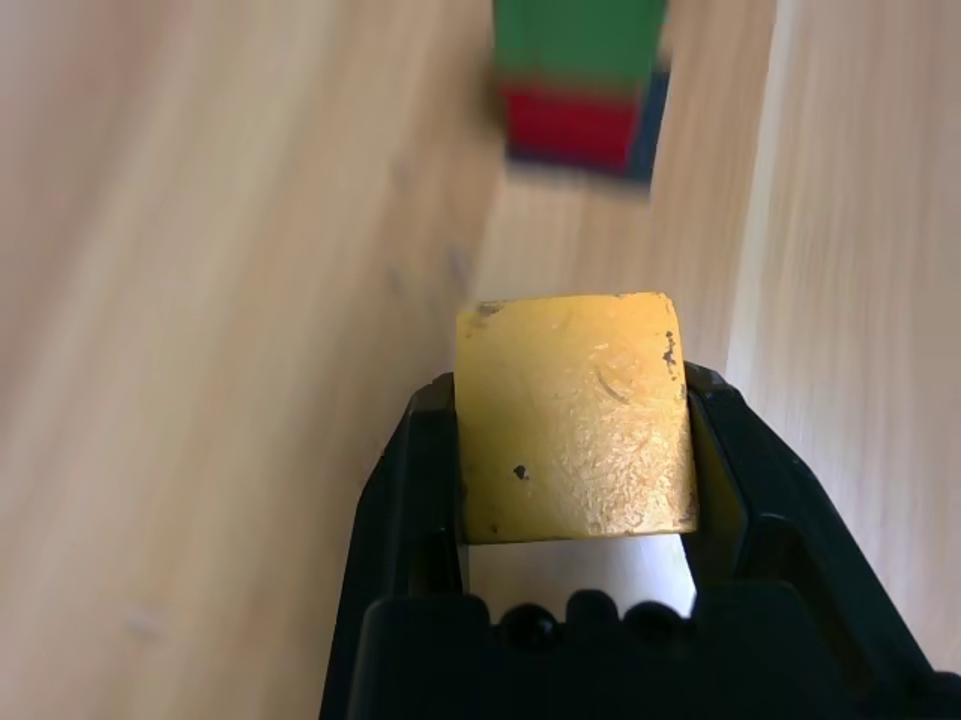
Q1. Estimate the yellow block @ (572, 414)'s real width, not how big it looks in the image. No need to be exact.
A1. 4 centimetres

Q2. What's the range from the camera to the yellow block @ (572, 414)? No need to be exact.
A2. 10 centimetres

